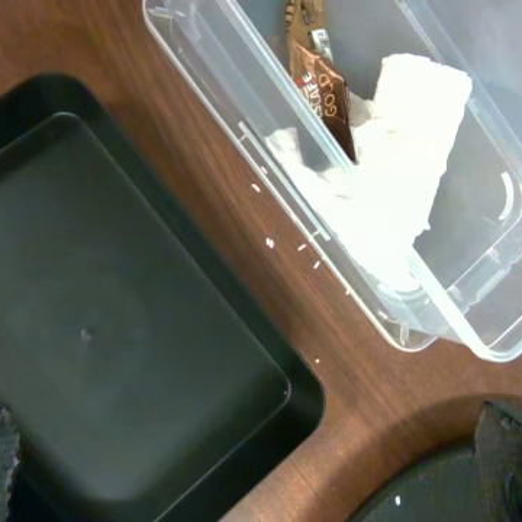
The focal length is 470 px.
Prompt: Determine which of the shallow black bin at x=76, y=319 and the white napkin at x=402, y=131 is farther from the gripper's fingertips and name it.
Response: white napkin

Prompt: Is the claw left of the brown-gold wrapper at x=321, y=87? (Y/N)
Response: Y

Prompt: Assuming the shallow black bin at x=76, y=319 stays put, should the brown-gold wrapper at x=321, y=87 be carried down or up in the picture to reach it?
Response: down

